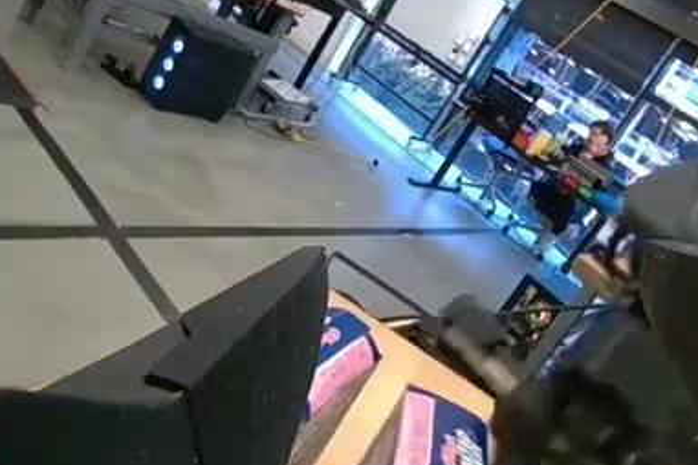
the small blue cardboard cereal box located at (x=442, y=445) approach depth from the fingertips: 8 cm
fingers-to-small blue cardboard cereal box located at (x=442, y=445) vertical offset, gripper frame: Down by 12 cm
